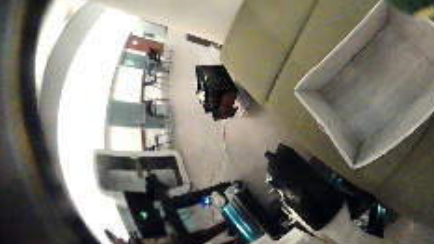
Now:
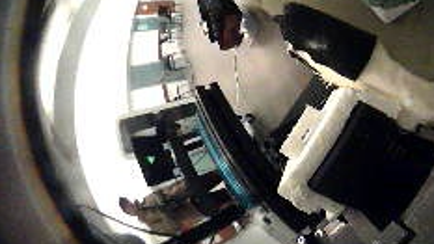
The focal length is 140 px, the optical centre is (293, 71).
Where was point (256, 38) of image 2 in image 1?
[247, 110]
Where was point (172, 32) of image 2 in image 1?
[157, 76]
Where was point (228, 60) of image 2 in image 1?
[216, 124]
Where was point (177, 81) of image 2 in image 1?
[157, 129]
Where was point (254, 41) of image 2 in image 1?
[245, 113]
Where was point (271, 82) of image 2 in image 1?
[261, 154]
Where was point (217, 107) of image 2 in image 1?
[251, 205]
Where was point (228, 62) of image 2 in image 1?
[216, 126]
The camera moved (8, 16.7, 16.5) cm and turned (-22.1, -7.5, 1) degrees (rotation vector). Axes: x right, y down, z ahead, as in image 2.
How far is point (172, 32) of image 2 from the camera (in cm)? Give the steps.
Same point in image 1: (157, 76)
Lens distortion: too large to triangulate
Estimated depth: about 399.7 cm
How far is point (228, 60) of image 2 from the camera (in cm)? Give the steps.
Same point in image 1: (216, 124)
Lens distortion: too large to triangulate
Estimated depth: about 172.3 cm
